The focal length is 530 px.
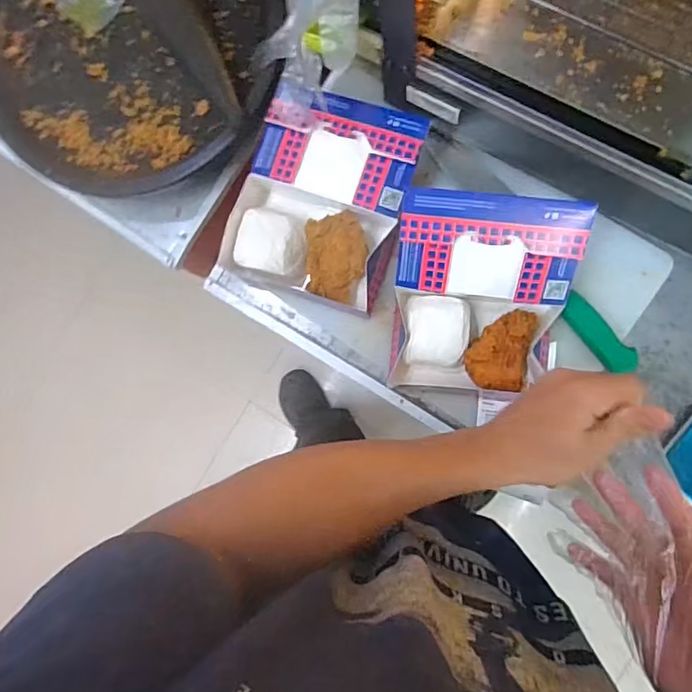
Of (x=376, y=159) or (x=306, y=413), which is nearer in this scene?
(x=376, y=159)

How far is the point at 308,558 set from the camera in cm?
36.8

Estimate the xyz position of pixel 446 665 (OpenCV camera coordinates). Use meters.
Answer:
(0.056, 0.178, 0.295)

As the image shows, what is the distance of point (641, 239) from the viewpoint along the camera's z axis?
0.598 metres

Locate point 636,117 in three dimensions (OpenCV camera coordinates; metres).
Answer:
(0.265, -0.208, 0.480)

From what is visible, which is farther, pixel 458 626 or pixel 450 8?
pixel 450 8

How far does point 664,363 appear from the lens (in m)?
0.585

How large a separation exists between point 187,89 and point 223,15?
0.307 feet

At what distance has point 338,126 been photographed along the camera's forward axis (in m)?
0.563

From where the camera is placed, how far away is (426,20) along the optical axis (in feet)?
1.610

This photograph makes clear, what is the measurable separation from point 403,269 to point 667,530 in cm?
32.0

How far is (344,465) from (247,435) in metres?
1.188

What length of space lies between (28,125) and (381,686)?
2.243 ft

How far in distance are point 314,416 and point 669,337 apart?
3.329 ft

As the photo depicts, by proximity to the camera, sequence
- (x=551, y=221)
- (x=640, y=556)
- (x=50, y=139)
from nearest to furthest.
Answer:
(x=640, y=556), (x=551, y=221), (x=50, y=139)

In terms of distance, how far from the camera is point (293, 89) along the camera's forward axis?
0.562 m

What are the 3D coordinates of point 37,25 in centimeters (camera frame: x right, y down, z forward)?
(-36.8, -38.1, 62.9)

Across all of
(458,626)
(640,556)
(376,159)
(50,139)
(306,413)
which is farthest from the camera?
(306,413)

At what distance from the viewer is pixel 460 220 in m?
0.502

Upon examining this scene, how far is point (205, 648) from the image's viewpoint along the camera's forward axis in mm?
252

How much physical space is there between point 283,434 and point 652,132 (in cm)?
119.4

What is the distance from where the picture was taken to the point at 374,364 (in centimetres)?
62.2

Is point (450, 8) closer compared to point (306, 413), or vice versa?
point (450, 8)
